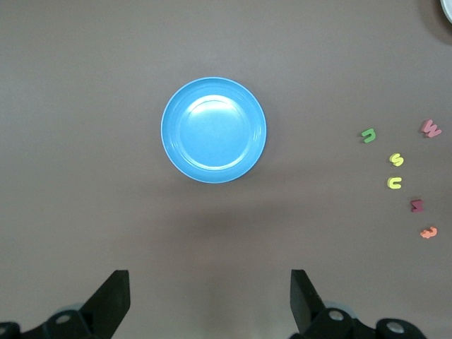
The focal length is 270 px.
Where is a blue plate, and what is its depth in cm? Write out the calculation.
Pixel: (214, 127)
Edges: (213, 77), (213, 182)
Span in pixels = 182 - 77 = 105 px
Real span ≈ 19.5 cm
Depth = focal length * real span / span in pixels = 270 * 19.5 / 105 = 50.1 cm
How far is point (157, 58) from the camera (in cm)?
50.9
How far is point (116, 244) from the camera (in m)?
0.583
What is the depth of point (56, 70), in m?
0.513
